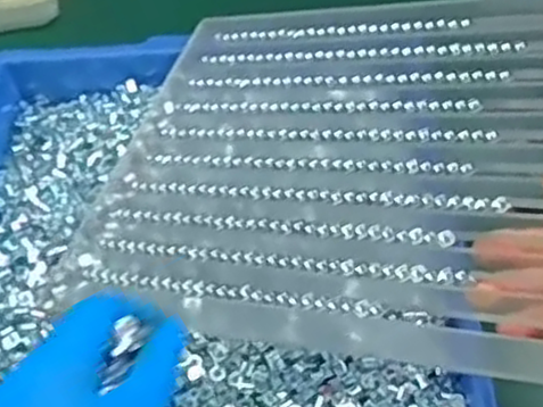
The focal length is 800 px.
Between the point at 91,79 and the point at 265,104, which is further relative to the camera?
the point at 91,79

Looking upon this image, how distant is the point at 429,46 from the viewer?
43.0 cm

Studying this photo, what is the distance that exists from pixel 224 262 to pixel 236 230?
0.059ft

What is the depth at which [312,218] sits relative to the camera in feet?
1.34

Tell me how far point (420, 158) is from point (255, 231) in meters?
0.09

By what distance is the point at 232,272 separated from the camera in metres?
0.42

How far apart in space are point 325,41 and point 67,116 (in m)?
0.19

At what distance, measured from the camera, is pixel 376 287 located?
0.36 meters

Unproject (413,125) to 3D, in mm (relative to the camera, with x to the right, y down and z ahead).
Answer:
(72, -40, 405)

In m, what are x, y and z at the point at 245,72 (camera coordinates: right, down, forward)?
(-0.014, -0.081, 0.507)

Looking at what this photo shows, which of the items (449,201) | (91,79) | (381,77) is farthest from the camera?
(91,79)

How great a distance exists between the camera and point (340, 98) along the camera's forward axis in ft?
1.46

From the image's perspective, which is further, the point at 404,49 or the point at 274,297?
the point at 404,49

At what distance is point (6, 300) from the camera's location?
492 millimetres

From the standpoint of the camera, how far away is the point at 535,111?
37.1 cm

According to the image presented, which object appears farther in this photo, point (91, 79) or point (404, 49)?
point (91, 79)

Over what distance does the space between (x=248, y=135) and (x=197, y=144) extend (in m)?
0.04

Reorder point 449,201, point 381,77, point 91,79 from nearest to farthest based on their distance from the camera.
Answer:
1. point 449,201
2. point 381,77
3. point 91,79

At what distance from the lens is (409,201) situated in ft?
1.25

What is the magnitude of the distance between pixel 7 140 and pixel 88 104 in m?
0.05

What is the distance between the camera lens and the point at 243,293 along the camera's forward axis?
40.7 cm

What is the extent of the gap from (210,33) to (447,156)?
0.23 meters

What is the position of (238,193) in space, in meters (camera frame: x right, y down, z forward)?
(-0.016, -0.006, 0.450)
